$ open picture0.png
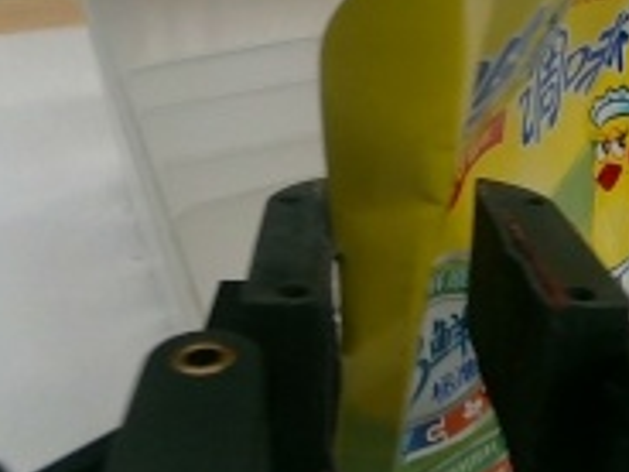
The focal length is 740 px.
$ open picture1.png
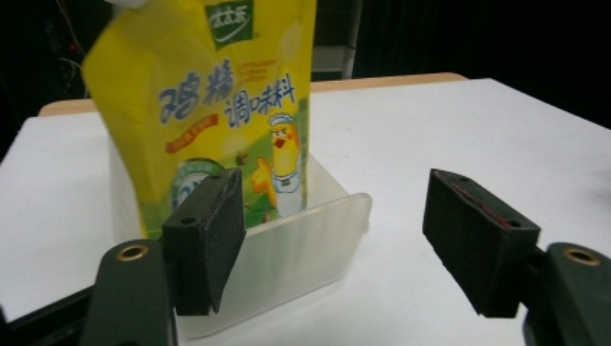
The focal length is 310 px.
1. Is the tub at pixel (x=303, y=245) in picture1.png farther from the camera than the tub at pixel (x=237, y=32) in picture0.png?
No.
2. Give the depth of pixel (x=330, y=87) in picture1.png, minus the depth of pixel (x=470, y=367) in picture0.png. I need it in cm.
43.4
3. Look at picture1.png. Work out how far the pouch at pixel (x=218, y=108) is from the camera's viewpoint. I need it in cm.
16.5
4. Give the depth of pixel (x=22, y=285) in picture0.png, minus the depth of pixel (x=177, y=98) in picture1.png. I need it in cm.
12.4
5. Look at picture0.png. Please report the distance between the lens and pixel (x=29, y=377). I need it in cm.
23.1
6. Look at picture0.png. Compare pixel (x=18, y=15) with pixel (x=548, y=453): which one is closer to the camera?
pixel (x=548, y=453)
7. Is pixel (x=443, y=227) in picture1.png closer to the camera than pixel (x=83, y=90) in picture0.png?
Yes.
